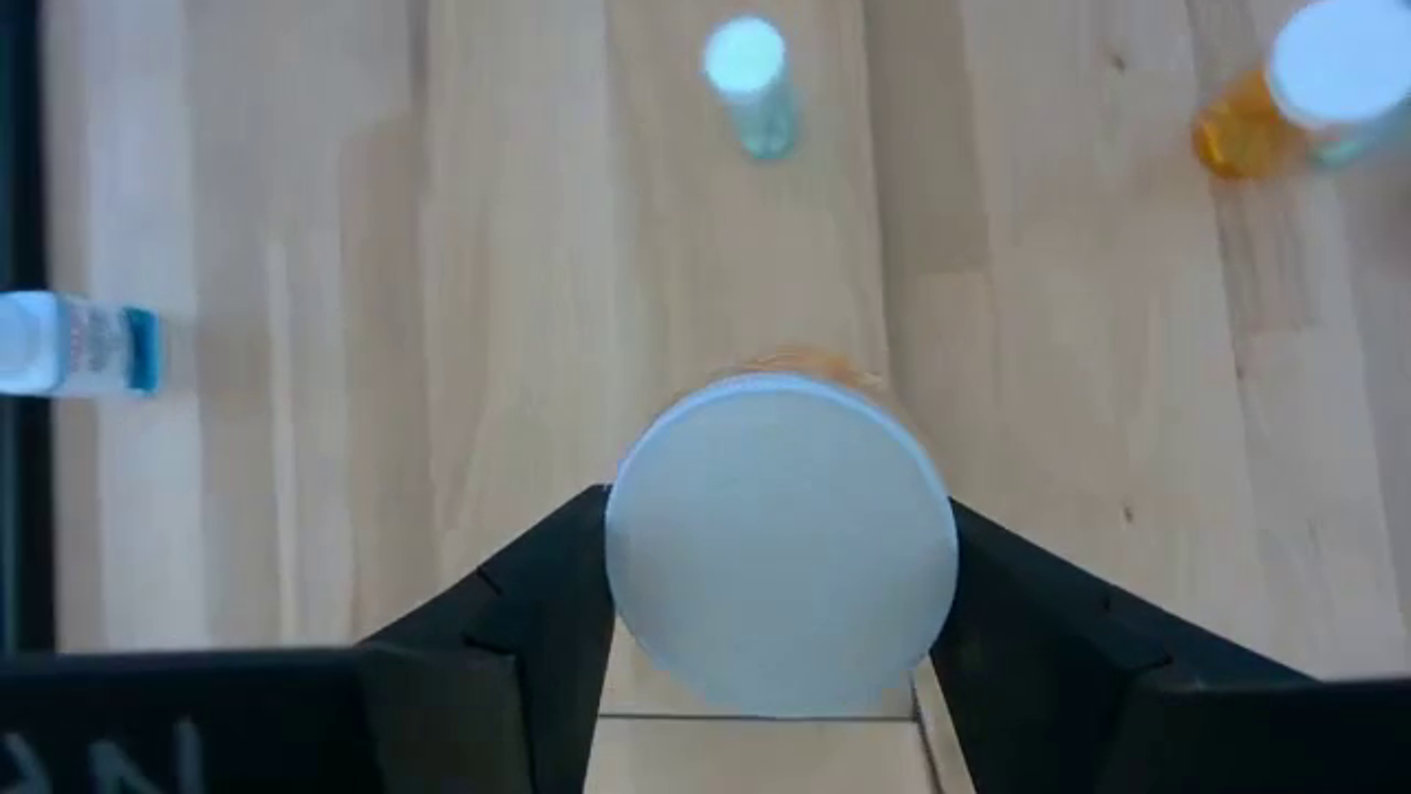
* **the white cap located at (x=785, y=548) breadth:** 0.042 meters
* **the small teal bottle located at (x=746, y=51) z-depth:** 0.238 meters
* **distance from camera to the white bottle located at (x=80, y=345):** 0.353 meters
